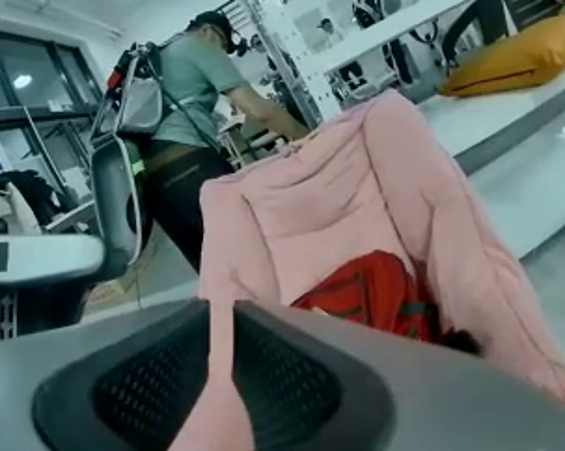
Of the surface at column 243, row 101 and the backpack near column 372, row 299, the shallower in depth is the backpack near column 372, row 299.
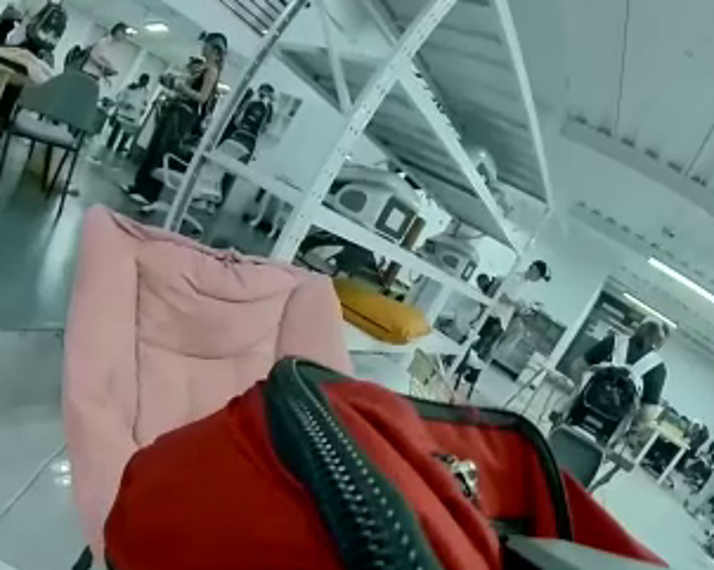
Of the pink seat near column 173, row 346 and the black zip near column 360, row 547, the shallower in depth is the black zip.
